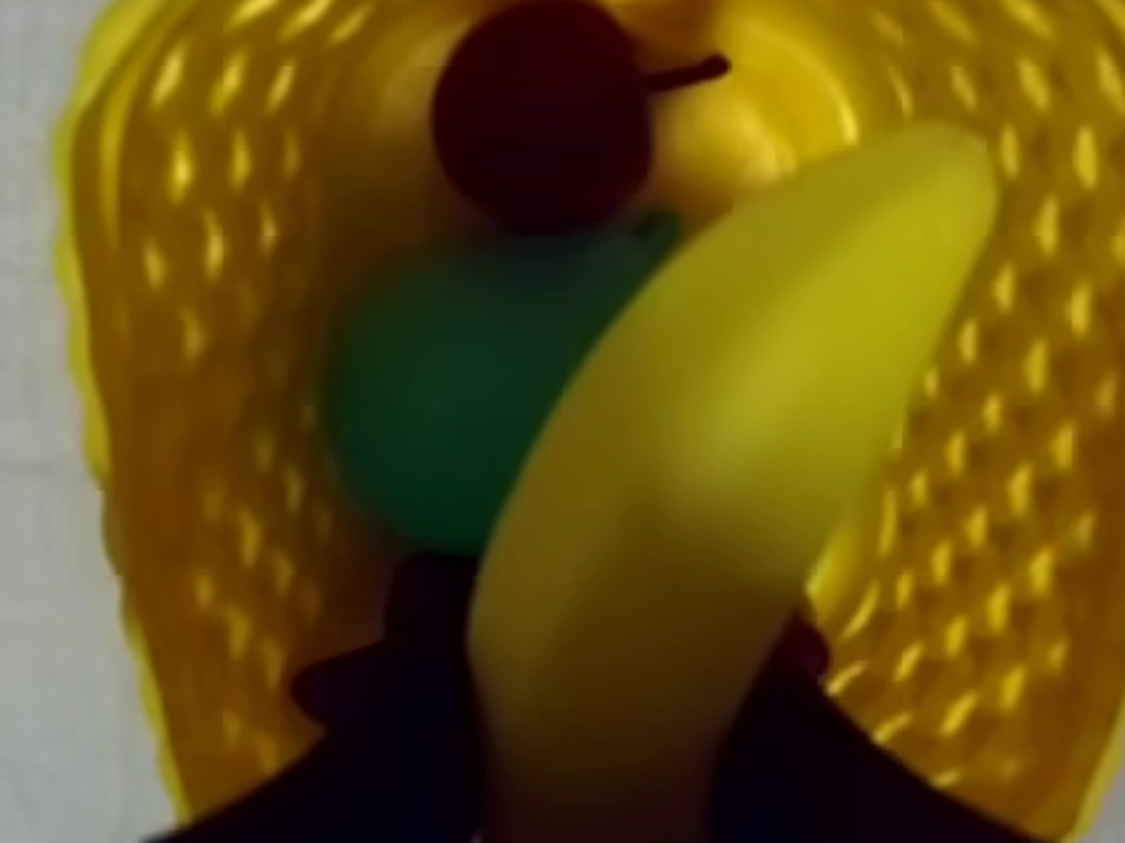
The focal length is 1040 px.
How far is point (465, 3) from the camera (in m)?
0.204
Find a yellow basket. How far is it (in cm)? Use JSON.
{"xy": [112, 428], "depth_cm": 13.0}
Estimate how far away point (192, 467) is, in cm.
15.2
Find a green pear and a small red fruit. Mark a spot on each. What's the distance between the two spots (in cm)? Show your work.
Green pear: pixel (433, 401), depth: about 18.1 cm
Small red fruit: pixel (545, 107), depth: about 18.8 cm
Difference across the image: about 5.8 cm
Depth difference = 18.8 - 18.1 = 0.7 cm
Straight-line distance = sqrt(difference across the image^2 + depth difference^2) = sqrt(5.8^2 + 0.7^2) = 5.8 cm
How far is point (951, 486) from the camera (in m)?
0.234
